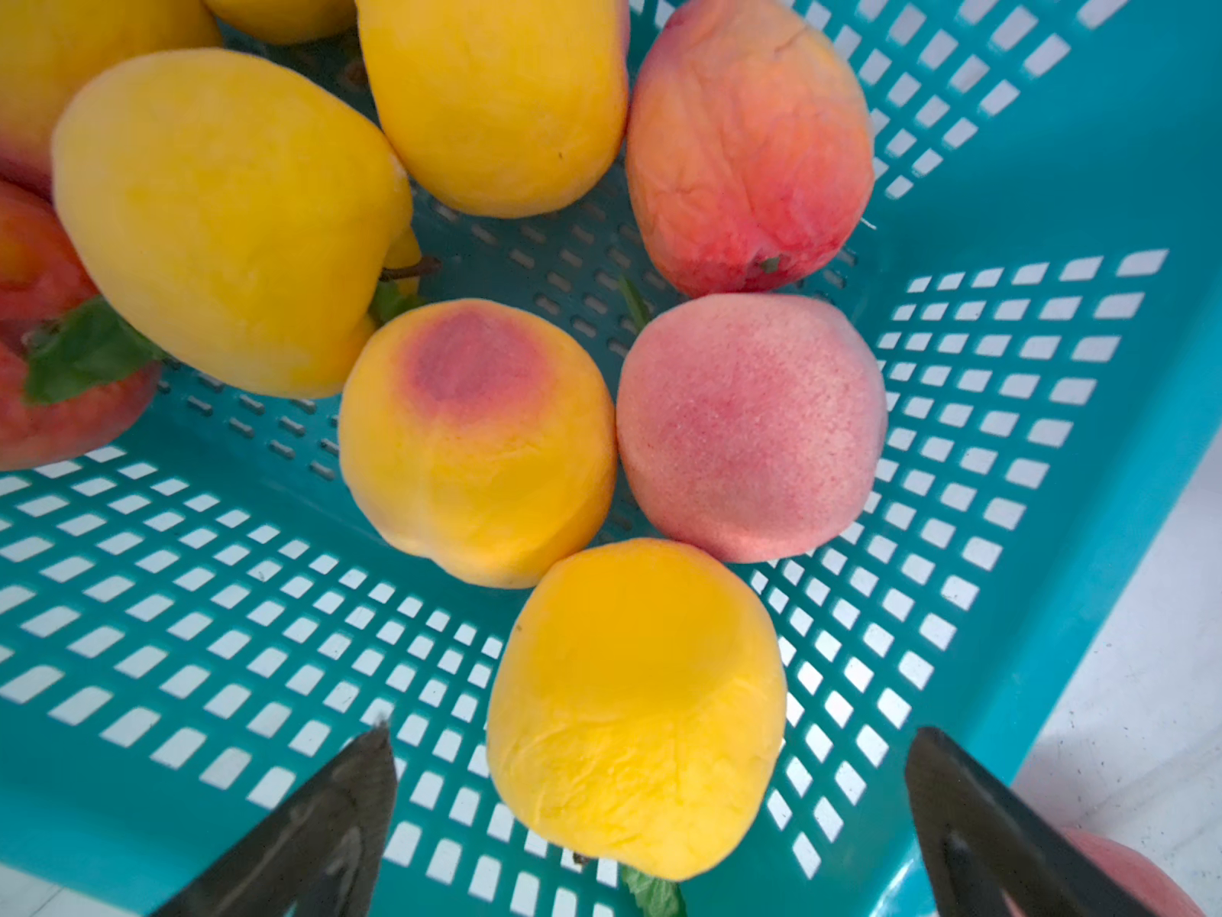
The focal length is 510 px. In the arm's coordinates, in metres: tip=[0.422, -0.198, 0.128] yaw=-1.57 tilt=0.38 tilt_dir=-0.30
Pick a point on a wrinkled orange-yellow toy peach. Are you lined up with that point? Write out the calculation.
Wrinkled orange-yellow toy peach: pixel (479, 460)
Where the gripper would land: (631, 708)
Offset right in the image: about -0.033 m
Offset up in the image: about 0.048 m
Image right, in the arm's axes = (cos(yaw), sin(yaw)) = (cos(-1.57), sin(-1.57)) = (0.001, -1.000)
Image up, in the arm's axes = (-sin(yaw), cos(yaw)) = (1.000, 0.001)
Move = offset right * image right + offset up * image up = -0.033 * (0.001, -1.000) + 0.048 * (1.000, 0.001) = (0.048, 0.033) m
Goal = tip + move = (0.422, -0.198) + (0.048, 0.033) = (0.470, -0.165) m
Length of the move = sqrt(0.048^2 + 0.033^2) = 0.058 m
Lined up (within 0.02 m)? 0.058 >= 0.02, so no
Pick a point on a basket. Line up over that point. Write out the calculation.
Basket: pixel (158, 619)
Where the gripper would land: (631, 708)
Offset right in the image: about -0.120 m
Offset up in the image: about 0.008 m
Image right, in the arm's axes = (cos(yaw), sin(yaw)) = (cos(-1.57), sin(-1.57)) = (0.001, -1.000)
Image up, in the arm's axes = (-sin(yaw), cos(yaw)) = (1.000, 0.001)
Move = offset right * image right + offset up * image up = -0.120 * (0.001, -1.000) + 0.008 * (1.000, 0.001) = (0.008, 0.120) m
Goal = tip + move = (0.422, -0.198) + (0.008, 0.120) = (0.430, -0.078) m
Length of the move = sqrt(0.008^2 + 0.120^2) = 0.120 m
Already lined up (within 0.02 m)? 0.120 >= 0.02, so no
